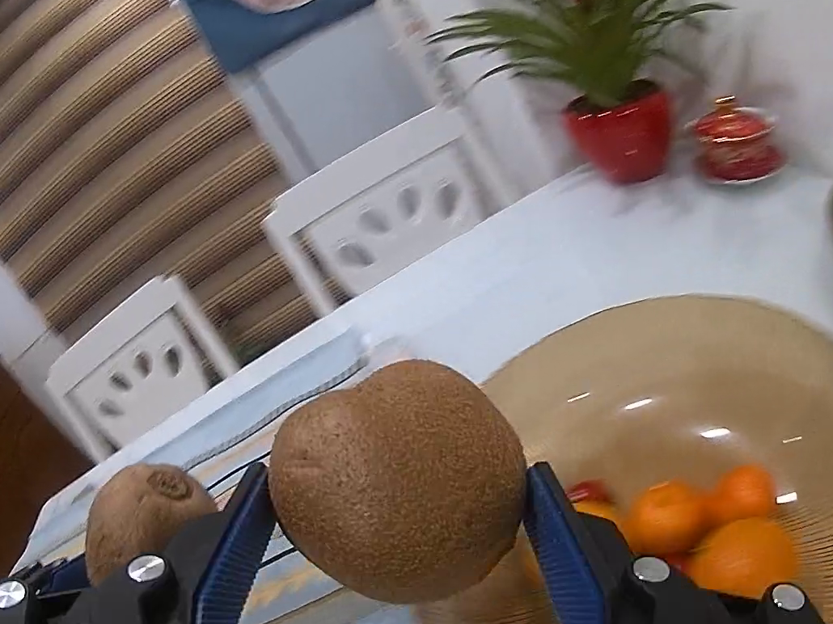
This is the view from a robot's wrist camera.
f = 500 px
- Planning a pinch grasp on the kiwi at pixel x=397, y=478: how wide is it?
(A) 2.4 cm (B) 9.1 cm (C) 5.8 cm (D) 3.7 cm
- (C)
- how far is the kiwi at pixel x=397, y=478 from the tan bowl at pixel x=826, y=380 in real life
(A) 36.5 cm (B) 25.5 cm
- (B)
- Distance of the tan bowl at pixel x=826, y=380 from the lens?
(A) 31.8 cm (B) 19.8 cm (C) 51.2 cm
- (B)
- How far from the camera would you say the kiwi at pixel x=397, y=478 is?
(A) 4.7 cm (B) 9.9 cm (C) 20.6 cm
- (B)
